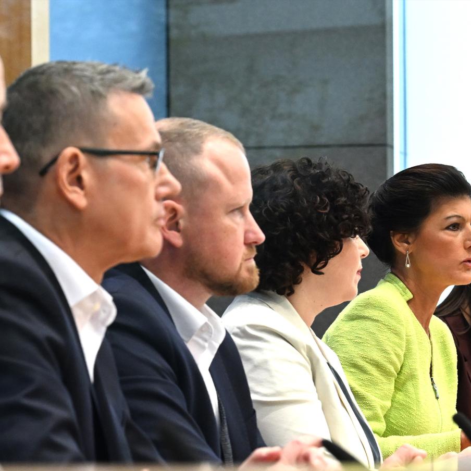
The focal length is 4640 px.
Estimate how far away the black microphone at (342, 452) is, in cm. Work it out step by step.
Edge pixels: (323, 439), (358, 465)
Real size across the line of sight ≈ 5.0 cm
Apparent size = sqrt((358 - 323)^2 + (465 - 439)^2) = 44 px
Depth = focal length * real size / apparent size = 4640 * 5.0 / 44 = 527.3 cm
